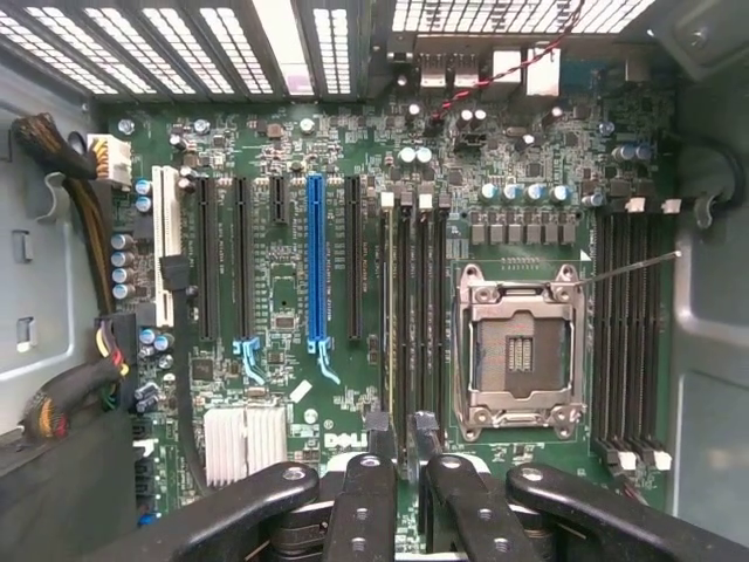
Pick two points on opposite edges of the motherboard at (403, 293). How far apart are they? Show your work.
Actual span ≈ 31.8 cm
Opposite edges: (117, 298), (669, 290)
Span in the image = √((669 - 117)² + (298 - 290)²) = 552 px
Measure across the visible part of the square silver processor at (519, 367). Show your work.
Actual span ≈ 8.4 cm
Opposite edges: (519, 282), (519, 426)
Span in the image = 426 - 282 = 144 px
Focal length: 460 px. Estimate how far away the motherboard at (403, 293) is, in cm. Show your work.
Depth = focal length × actual span / span in the image = 460 × 31.8 / 552 = 26.5 cm
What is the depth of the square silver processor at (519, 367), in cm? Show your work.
Depth = focal length × actual span / span in the image = 460 × 8.4 / 144 = 26.8 cm
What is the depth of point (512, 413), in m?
0.27
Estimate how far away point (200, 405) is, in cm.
26.6
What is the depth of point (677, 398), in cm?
26.6
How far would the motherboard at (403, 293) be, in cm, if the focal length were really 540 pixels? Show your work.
Depth = focal length × actual span / span in the image = 540 × 31.8 / 552 = 31.1 cm
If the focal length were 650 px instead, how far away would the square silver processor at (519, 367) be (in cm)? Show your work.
Depth = focal length × actual span / span in the image = 650 × 8.4 / 144 = 37.9 cm
